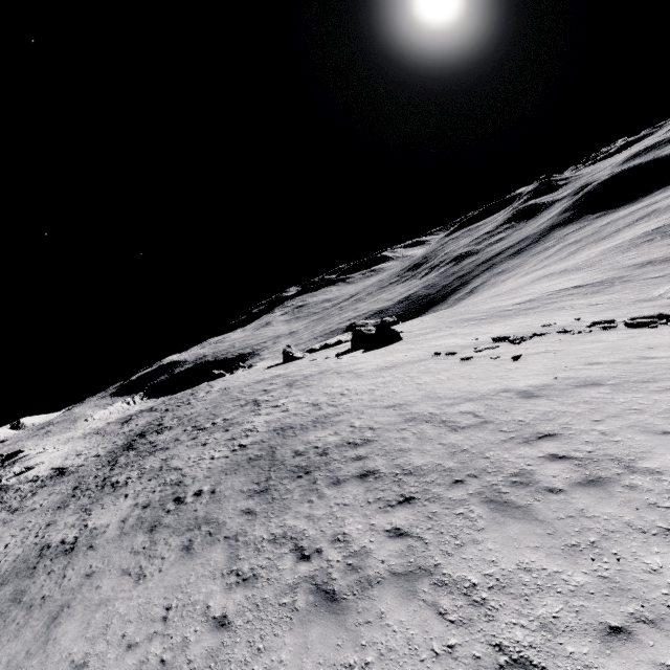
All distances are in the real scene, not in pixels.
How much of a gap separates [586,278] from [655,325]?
30580 mm

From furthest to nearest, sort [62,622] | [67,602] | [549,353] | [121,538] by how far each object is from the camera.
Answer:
[549,353]
[121,538]
[67,602]
[62,622]

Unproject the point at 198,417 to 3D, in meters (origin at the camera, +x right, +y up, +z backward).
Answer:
(-12.21, -7.34, -29.94)

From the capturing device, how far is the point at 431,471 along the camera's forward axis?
9.19m

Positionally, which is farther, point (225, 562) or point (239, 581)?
point (225, 562)

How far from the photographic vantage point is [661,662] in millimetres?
3838

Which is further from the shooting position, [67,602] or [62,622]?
[67,602]

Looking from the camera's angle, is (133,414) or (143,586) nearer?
(143,586)

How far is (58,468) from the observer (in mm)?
36281

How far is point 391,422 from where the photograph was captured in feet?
43.9

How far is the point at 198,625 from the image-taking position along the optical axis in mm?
7211

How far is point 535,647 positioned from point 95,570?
13.8 meters

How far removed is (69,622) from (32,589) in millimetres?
5003

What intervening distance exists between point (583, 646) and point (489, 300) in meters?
54.7

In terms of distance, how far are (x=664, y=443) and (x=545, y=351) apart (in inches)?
431

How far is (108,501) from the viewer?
18.6 meters

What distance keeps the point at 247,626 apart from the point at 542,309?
3756 centimetres

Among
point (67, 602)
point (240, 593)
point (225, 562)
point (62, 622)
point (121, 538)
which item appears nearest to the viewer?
point (240, 593)

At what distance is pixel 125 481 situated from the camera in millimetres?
21125

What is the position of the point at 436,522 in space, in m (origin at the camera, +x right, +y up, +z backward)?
(2.20, -4.10, -7.30)

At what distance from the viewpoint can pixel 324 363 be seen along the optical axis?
33.5 metres

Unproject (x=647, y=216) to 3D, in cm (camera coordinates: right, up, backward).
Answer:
(6874, 2614, -7369)

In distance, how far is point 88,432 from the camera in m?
52.9
